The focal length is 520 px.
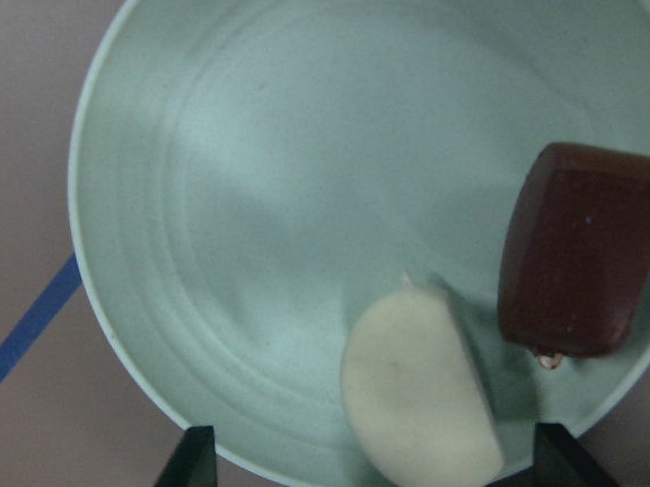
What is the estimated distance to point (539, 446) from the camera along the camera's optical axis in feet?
0.461

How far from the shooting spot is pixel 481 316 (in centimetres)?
18.6

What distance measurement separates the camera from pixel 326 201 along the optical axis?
0.187 m

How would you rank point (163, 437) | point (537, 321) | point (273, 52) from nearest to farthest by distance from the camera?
point (537, 321), point (273, 52), point (163, 437)

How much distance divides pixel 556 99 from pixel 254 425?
0.154 metres

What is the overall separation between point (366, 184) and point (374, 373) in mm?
66

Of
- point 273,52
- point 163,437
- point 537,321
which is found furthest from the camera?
point 163,437

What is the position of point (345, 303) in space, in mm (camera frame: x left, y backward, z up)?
(-8, -191, -22)

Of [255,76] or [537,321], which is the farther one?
[255,76]

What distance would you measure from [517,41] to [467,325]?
0.098 meters

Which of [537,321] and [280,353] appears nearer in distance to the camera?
[537,321]

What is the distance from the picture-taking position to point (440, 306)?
0.530ft

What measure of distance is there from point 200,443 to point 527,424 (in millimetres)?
110

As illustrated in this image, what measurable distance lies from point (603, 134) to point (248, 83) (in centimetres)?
12.1

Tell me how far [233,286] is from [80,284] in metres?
0.062

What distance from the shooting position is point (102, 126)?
17.1cm

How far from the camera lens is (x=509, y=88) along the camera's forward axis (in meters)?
0.175

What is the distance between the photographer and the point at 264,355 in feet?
0.639

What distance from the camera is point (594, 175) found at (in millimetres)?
139

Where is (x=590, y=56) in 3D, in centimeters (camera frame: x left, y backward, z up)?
(-8.4, -16.4, 5.9)

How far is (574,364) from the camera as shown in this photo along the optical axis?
0.177 m

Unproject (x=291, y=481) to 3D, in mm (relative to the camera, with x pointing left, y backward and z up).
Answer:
(11, -178, -82)

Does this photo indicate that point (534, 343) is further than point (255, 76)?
No
